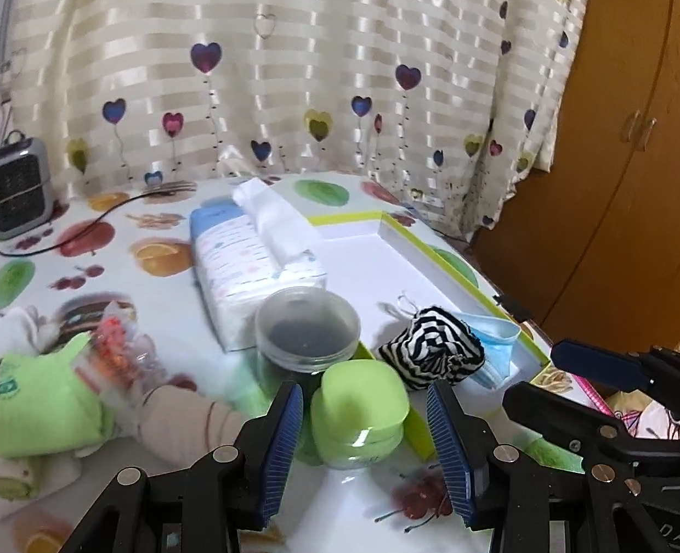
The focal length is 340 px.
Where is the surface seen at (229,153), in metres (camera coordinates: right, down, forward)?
(-0.232, -0.258, 0.650)

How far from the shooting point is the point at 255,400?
226 mm

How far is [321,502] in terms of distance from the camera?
0.173 metres

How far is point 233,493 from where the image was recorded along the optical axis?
0.212ft

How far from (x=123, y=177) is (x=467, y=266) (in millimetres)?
609

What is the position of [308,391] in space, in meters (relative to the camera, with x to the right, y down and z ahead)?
(-0.021, 0.074, 0.209)

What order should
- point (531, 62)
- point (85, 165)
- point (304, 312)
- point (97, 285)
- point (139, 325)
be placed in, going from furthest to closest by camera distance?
1. point (531, 62)
2. point (85, 165)
3. point (97, 285)
4. point (139, 325)
5. point (304, 312)

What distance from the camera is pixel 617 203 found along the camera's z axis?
67.4 centimetres

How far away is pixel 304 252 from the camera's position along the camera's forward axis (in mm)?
238

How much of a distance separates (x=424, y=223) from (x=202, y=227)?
0.339 meters

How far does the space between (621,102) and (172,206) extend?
1064 mm

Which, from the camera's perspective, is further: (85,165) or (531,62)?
(531,62)

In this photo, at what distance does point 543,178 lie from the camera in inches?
34.51

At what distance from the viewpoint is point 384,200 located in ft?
1.780

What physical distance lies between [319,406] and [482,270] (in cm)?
110.8

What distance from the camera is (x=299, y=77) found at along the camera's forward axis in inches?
23.57

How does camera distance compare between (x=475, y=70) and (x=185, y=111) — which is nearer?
(x=185, y=111)

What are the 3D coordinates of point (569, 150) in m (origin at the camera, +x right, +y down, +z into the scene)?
(0.662, -0.386, 0.778)

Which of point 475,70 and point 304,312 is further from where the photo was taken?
point 475,70

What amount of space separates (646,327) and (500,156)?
2.139 feet

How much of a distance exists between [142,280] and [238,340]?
0.474 ft

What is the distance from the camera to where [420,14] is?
59.1 cm

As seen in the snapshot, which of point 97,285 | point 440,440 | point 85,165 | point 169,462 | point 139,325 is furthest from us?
point 85,165
